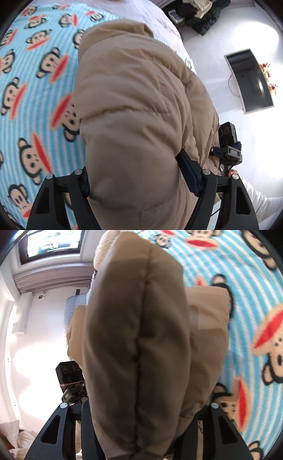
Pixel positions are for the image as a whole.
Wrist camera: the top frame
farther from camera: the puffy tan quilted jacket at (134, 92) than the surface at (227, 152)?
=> no
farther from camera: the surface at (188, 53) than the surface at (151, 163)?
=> yes
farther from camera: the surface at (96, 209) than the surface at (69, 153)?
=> no
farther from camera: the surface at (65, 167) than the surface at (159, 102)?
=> yes
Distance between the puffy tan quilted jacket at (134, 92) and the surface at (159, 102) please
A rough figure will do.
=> approximately 2 cm
